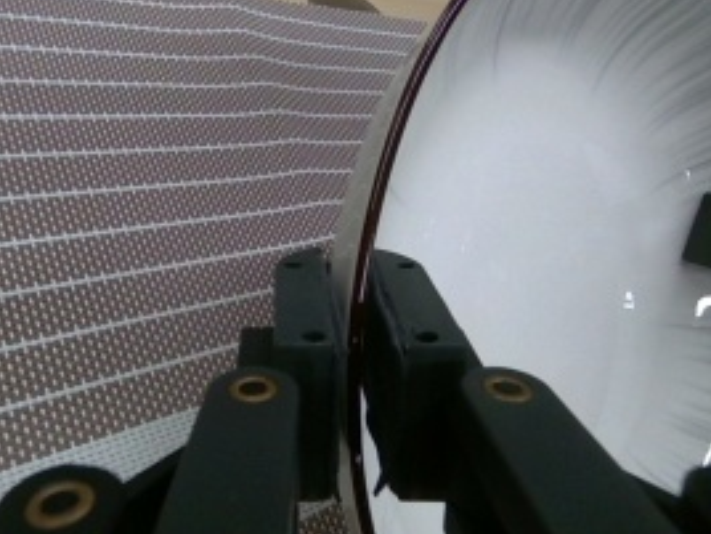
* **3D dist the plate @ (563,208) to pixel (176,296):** 0.12 metres
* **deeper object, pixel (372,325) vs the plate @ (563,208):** the plate @ (563,208)
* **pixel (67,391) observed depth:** 0.12 metres
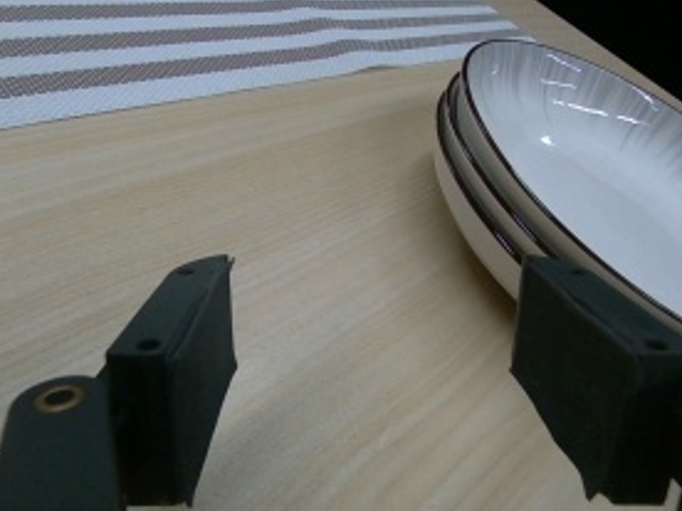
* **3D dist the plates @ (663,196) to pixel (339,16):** 0.21 metres
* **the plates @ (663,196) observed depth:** 0.27 metres
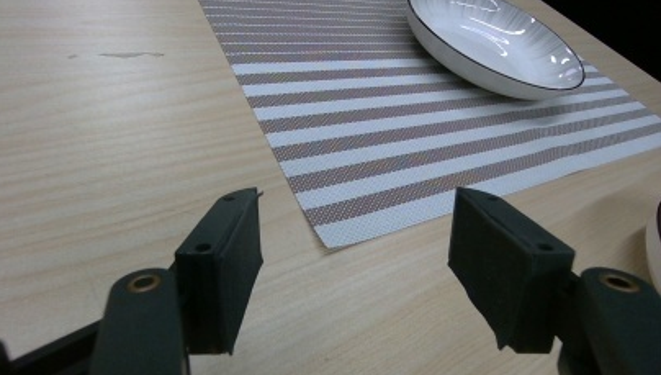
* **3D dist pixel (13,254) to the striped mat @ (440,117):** 0.26 metres
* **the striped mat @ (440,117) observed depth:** 0.27 metres
